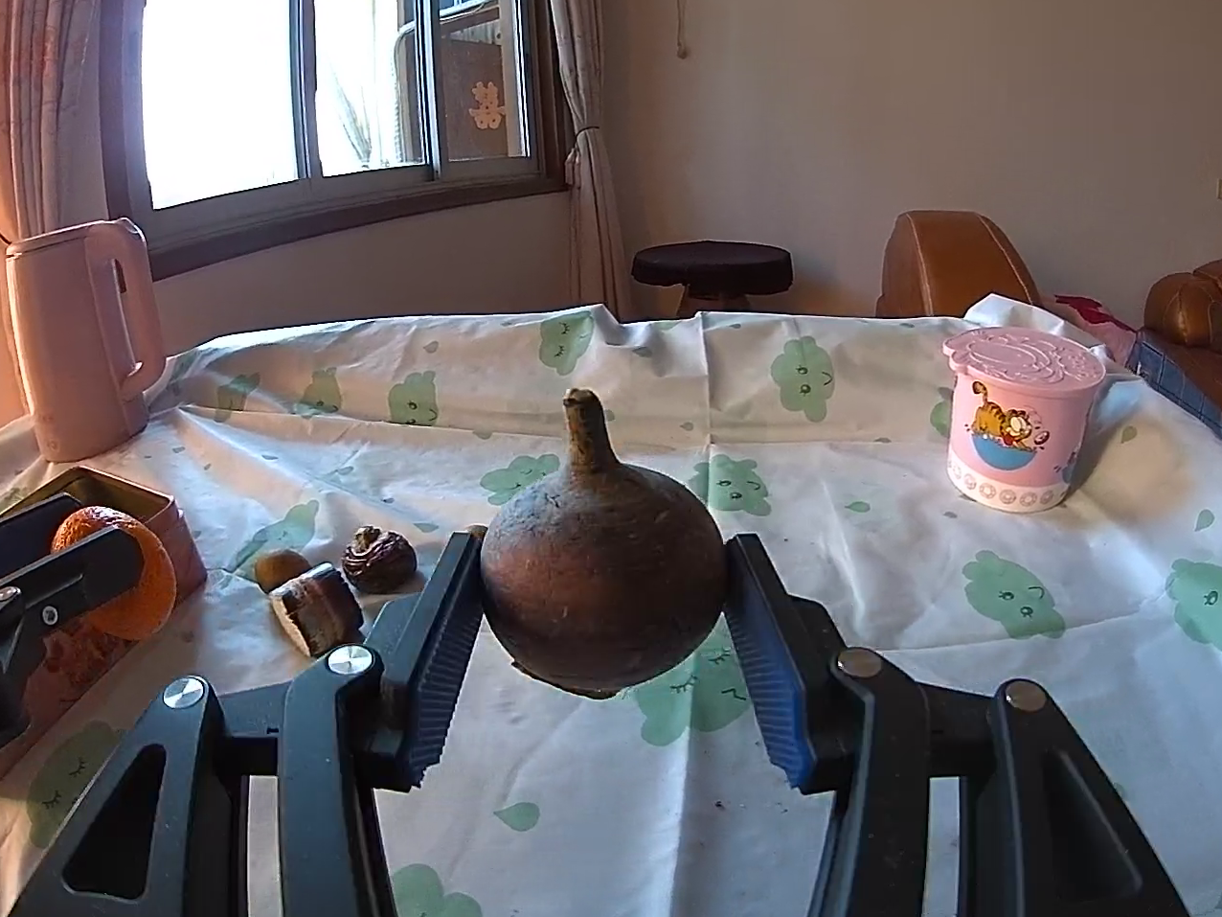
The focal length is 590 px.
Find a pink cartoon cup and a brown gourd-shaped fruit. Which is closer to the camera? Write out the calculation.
Pink cartoon cup: at (1026, 388), depth: about 24.4 cm
Brown gourd-shaped fruit: at (605, 561), depth: about 9.5 cm
Comparison: 9.5 < 24.4
Closer: brown gourd-shaped fruit
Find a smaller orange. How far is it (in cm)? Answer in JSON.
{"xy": [143, 609], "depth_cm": 12.9}
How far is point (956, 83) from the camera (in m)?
1.75
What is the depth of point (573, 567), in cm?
9.5
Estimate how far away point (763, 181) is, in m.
2.28
